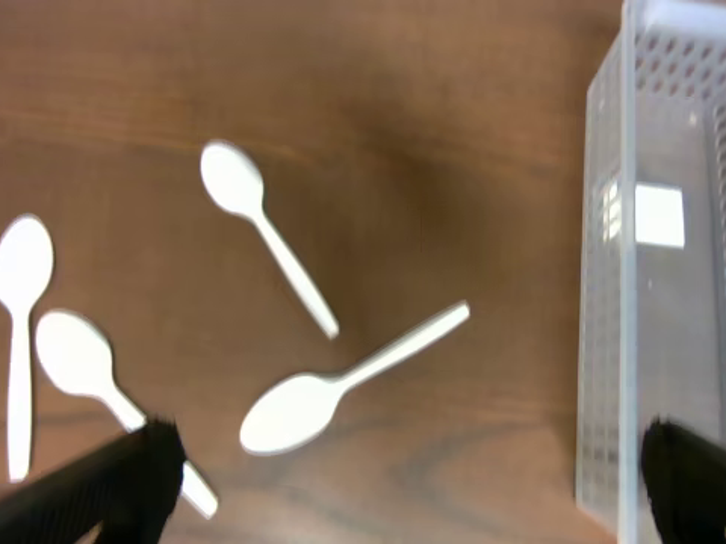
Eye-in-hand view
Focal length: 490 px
What's the camera's distance to the point at column 583, row 292? A rough figure will do. -> 339 millimeters
Estimate depth: the point at column 360, row 262. A rough figure will do. -> 350 millimeters
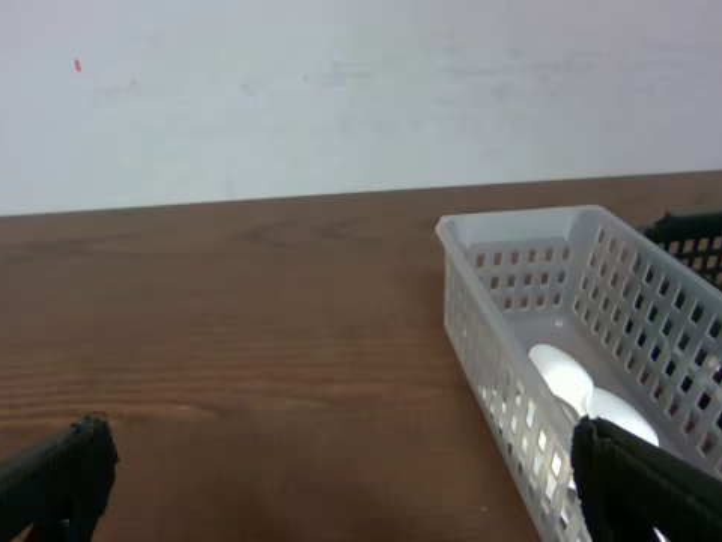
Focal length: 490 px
What's the camera's distance to the point at column 128, row 79? A rough figure will do. -> 502 millimeters
Estimate depth: the point at column 51, row 273. A rough figure will do. -> 461 millimeters
